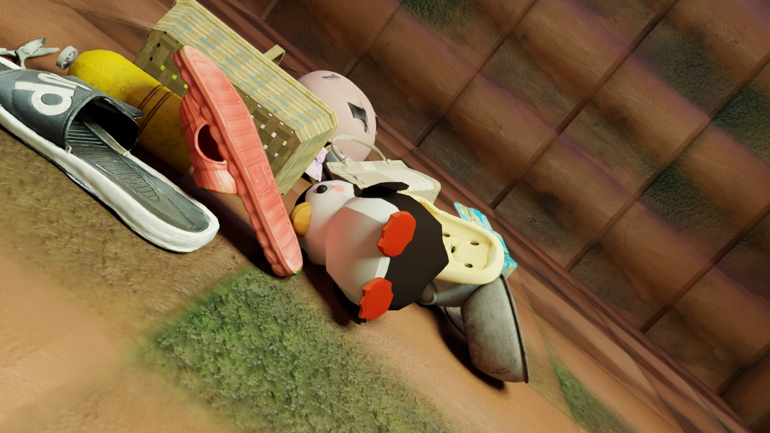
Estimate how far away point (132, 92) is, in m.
0.556
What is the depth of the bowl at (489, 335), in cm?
73.8
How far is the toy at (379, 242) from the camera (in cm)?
64.2
